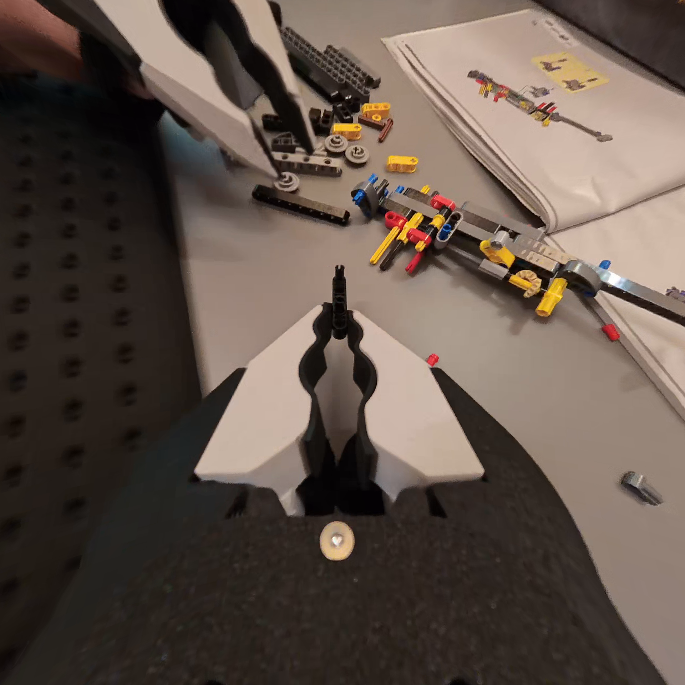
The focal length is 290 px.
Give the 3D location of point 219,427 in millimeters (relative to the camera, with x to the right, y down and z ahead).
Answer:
(-32, 22, 75)

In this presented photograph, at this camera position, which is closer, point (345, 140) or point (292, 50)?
point (345, 140)

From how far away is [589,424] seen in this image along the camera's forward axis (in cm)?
16.4

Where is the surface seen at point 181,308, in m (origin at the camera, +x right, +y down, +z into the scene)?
(-0.094, -0.020, 0.169)

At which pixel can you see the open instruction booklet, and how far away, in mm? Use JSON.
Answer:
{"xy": [519, 122], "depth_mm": 244}

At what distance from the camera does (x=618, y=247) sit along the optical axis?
20.4cm

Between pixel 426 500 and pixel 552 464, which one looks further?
pixel 552 464

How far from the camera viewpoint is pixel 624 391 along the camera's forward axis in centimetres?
17.2

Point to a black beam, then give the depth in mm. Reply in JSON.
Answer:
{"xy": [300, 206], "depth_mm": 202}

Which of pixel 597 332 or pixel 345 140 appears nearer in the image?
pixel 597 332

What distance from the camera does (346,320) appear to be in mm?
140

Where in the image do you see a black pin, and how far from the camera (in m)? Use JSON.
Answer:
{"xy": [339, 296], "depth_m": 0.147}

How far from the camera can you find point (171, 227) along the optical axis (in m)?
0.191

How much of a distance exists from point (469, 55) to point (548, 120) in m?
0.110

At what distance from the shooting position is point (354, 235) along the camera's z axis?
20.4cm

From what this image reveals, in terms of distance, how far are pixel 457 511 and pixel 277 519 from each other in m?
0.035

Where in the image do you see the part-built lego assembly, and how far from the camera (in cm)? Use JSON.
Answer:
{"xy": [463, 237], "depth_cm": 19.5}

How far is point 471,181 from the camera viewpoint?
0.227m

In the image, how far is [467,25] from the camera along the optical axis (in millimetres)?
301

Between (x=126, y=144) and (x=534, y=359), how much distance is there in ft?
0.996

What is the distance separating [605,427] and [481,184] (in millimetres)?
188
